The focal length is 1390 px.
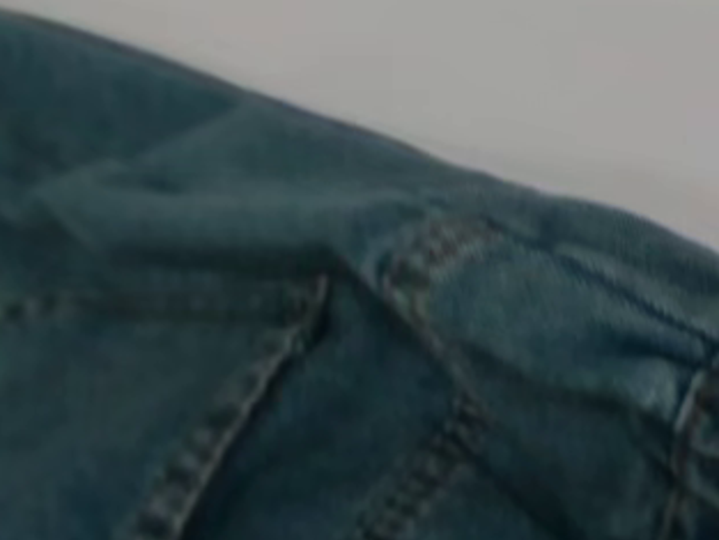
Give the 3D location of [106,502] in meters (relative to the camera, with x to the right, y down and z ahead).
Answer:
(-0.052, 0.048, 0.286)

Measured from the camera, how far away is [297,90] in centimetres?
40.6

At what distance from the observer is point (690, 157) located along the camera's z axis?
1.102ft

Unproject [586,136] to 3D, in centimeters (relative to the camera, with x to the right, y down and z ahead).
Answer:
(5.8, -3.4, 35.3)

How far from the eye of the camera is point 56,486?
0.294 metres

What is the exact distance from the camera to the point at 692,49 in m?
0.360

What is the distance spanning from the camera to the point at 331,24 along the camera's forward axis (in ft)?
1.381

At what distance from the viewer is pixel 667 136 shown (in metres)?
0.343

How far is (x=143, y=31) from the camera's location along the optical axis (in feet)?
1.485

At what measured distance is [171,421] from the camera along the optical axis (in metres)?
0.294

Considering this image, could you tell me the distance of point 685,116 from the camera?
346mm

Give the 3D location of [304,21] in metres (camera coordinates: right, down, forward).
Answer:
(-0.016, -0.074, 0.426)

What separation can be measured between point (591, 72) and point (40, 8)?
0.206 meters
